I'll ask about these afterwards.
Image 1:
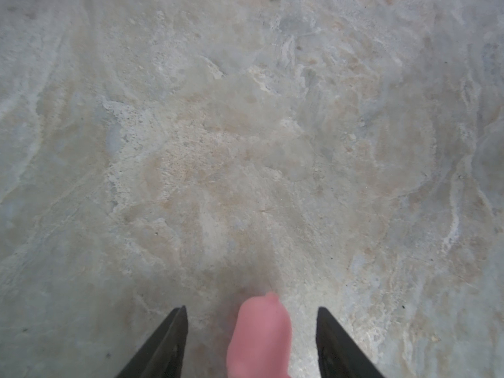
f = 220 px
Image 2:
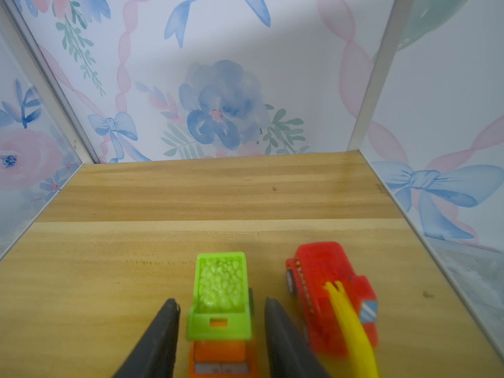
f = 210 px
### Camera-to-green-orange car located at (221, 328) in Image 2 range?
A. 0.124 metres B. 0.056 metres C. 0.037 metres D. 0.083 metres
D.

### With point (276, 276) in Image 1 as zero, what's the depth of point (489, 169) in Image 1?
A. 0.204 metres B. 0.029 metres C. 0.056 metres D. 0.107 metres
C.

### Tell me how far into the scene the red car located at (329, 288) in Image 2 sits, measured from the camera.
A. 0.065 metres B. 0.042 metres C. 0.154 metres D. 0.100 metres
D.

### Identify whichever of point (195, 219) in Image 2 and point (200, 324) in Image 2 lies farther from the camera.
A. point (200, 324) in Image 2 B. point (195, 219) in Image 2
B.

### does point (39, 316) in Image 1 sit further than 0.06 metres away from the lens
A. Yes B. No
A.

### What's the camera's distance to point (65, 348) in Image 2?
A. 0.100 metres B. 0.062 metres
A.

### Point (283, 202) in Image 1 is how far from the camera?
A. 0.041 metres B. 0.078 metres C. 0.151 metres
C.

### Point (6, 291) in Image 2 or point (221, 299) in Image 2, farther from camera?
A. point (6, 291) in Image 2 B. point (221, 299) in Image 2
A.

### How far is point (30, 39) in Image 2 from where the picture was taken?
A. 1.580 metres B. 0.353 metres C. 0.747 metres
B.

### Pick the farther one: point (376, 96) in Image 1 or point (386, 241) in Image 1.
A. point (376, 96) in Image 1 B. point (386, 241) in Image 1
A.

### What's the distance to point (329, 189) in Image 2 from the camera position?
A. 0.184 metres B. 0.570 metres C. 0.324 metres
A.

